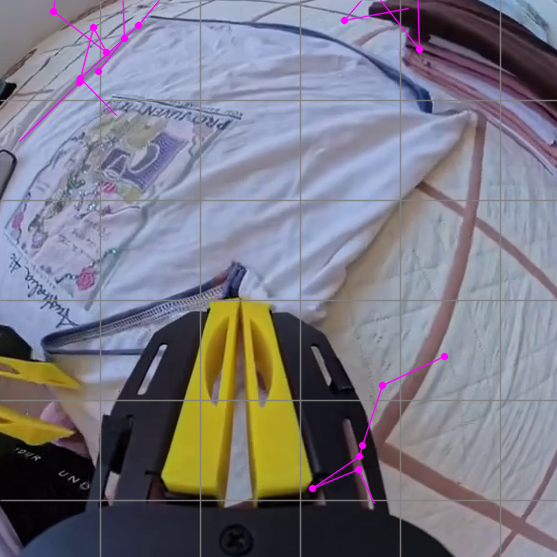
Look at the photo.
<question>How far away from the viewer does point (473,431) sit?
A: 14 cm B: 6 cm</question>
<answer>A: 14 cm</answer>
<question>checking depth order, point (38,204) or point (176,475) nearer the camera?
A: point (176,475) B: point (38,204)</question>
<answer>A: point (176,475)</answer>
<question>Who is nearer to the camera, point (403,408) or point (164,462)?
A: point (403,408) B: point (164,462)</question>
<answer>B: point (164,462)</answer>
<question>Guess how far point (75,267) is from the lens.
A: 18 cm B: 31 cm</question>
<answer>A: 18 cm</answer>
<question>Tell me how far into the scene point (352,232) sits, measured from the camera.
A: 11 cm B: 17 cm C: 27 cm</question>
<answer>B: 17 cm</answer>
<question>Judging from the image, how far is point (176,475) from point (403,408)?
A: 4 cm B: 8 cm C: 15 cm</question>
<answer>C: 15 cm</answer>
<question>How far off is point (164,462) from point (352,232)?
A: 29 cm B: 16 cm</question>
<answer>B: 16 cm</answer>
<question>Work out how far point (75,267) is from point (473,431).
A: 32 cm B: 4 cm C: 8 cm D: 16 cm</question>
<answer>A: 32 cm</answer>
